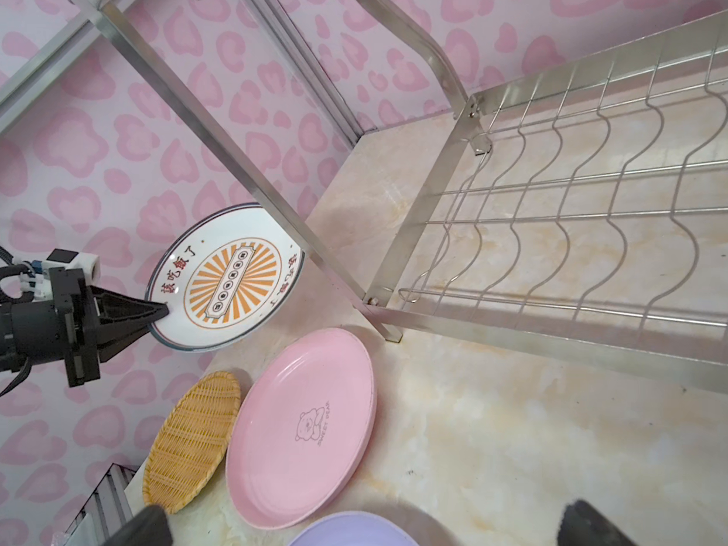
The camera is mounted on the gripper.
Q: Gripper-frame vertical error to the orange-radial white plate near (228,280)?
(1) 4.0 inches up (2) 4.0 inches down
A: 2
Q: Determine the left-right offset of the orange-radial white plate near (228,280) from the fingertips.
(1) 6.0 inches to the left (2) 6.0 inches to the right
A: 1
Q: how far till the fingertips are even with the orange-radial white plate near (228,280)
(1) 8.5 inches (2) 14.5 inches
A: 2
